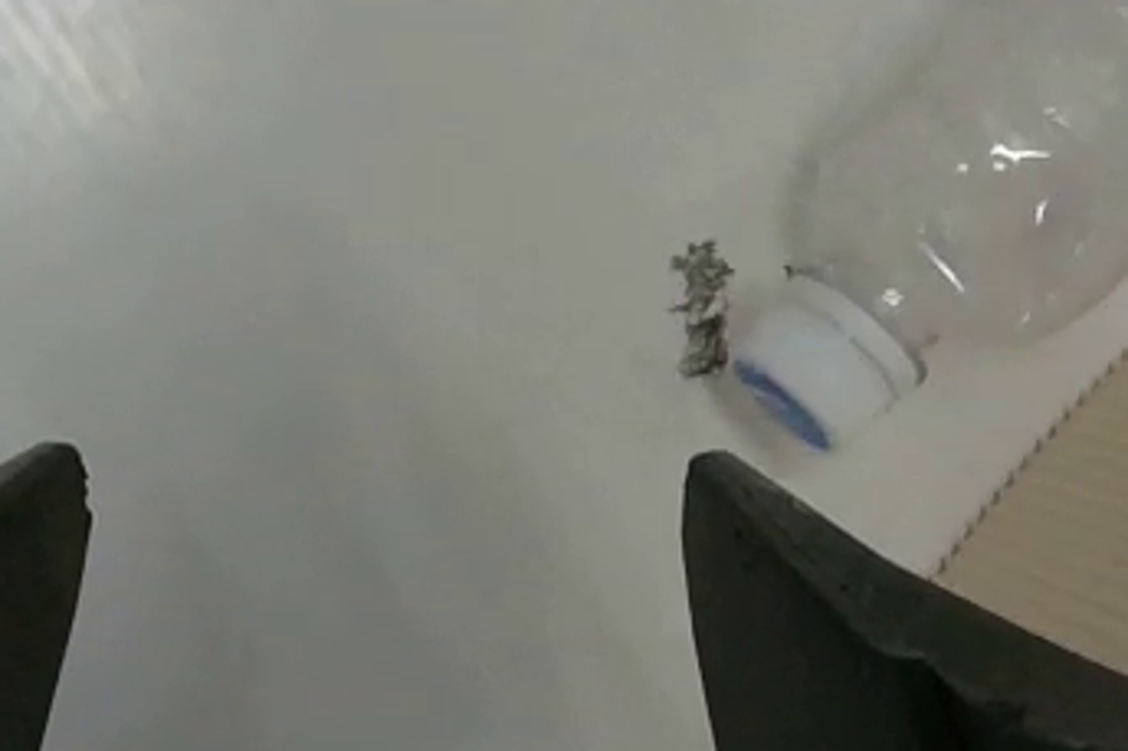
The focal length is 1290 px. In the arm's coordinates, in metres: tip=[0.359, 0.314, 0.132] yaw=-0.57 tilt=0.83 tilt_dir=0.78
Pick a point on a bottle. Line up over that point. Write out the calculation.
Bottle: at (1096, 73)
Spot straight below the gripper: (268, 368)
Offset right in the picture ≈ 0.159 m
Offset up in the picture ≈ 0.061 m
Picture right, in the arm's axes = (cos(yaw), sin(yaw)) = (cos(-0.57), sin(-0.57)) = (0.842, -0.540)
Picture up, in the arm's axes = (-sin(yaw), cos(yaw)) = (0.540, 0.842)
Move = offset right × picture right + offset up × picture up = 0.159 × (0.842, -0.540) + 0.061 × (0.540, 0.842) = (0.167, -0.034) m
Target = tip + move = (0.359, 0.314) + (0.167, -0.034) = (0.526, 0.280) m
Distance to move = √(0.167² + (-0.034)²) = 0.170 m
Lined up already (within 0.02 m)? 0.170 ≥ 0.02, so no
